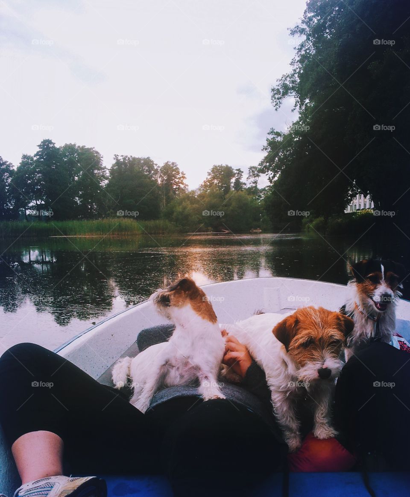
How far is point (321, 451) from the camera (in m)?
0.94
